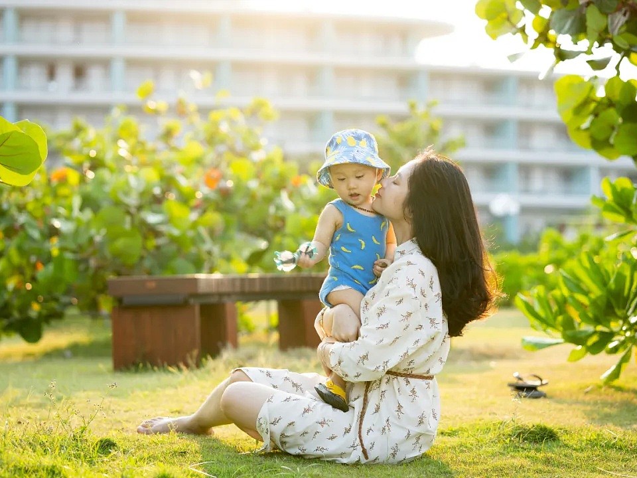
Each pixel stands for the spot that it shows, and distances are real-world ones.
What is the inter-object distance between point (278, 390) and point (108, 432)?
0.73 metres

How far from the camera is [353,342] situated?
268 cm

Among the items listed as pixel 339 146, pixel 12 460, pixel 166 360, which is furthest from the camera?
pixel 166 360

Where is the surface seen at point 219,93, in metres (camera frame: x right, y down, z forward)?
(-1.09, -1.60, 9.29)

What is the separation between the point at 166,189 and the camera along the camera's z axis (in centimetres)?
690

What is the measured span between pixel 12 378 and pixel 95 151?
300 cm

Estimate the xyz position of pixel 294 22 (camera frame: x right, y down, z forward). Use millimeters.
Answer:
(-1098, -10104, 39200)

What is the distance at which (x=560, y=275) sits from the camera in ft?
13.9

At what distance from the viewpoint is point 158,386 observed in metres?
4.44

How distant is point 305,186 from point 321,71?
31.7 meters

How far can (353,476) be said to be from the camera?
2552 mm

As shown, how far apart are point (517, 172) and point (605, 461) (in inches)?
1546

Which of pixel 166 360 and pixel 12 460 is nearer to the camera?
pixel 12 460

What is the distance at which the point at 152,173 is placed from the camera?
656 centimetres

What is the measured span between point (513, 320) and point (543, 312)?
5.61 metres

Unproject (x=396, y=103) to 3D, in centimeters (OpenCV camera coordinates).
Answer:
(360, -626, 3872)

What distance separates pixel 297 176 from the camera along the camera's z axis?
26.3 feet

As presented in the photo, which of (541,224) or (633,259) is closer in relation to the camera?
(633,259)

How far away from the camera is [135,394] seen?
4.15 m

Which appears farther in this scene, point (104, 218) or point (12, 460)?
point (104, 218)

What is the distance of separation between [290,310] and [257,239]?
1322mm

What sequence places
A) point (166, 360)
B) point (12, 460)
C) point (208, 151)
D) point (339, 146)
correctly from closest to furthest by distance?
1. point (12, 460)
2. point (339, 146)
3. point (166, 360)
4. point (208, 151)

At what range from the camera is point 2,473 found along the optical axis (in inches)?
90.4
